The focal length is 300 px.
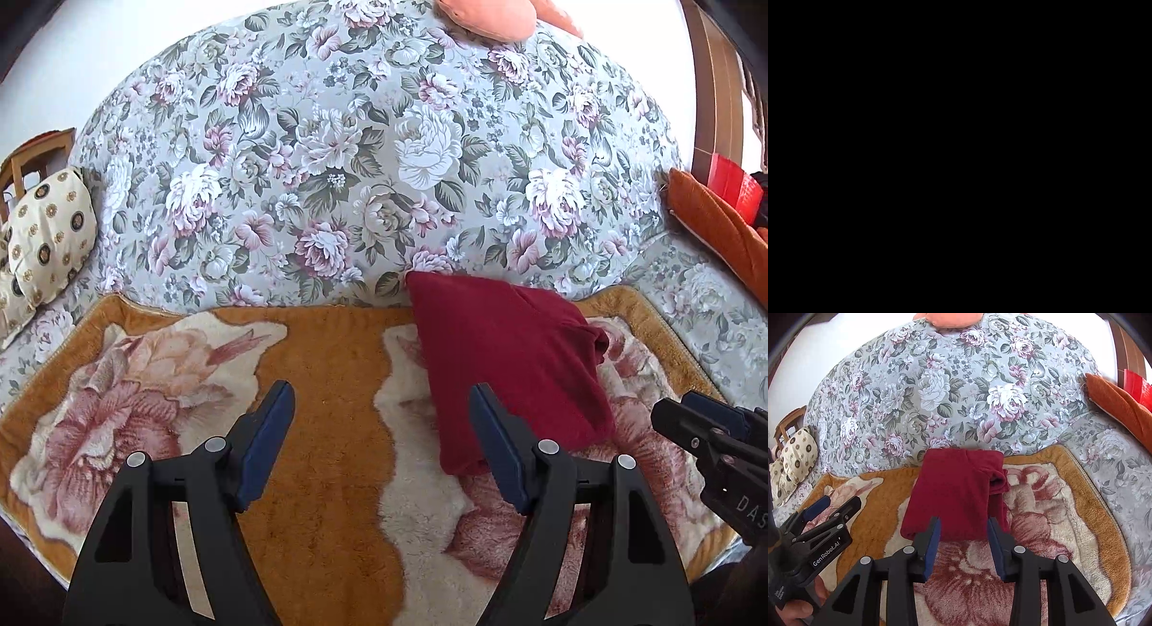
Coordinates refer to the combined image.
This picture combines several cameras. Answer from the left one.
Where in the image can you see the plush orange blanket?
[331, 384]

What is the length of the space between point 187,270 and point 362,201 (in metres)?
0.310

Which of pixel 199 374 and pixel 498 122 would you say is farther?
pixel 498 122

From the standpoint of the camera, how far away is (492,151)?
38.6cm

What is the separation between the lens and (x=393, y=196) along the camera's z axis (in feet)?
1.303

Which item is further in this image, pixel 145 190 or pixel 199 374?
pixel 145 190

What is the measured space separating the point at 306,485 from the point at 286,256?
31.2 cm

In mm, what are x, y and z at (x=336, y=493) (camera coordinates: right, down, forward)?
(-34, 142, 205)

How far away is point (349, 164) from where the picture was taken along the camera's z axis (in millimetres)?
390

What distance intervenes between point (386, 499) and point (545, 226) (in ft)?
1.412

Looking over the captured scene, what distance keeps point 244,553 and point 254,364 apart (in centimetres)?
31.6

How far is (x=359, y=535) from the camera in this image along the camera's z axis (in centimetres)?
17.5

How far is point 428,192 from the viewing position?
0.397 meters

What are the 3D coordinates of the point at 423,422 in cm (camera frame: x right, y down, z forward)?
(4.1, 10.0, 26.2)

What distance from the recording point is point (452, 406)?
22.6 centimetres

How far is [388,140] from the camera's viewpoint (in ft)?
1.267

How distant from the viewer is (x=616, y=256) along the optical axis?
39.2cm

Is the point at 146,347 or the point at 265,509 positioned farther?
the point at 146,347
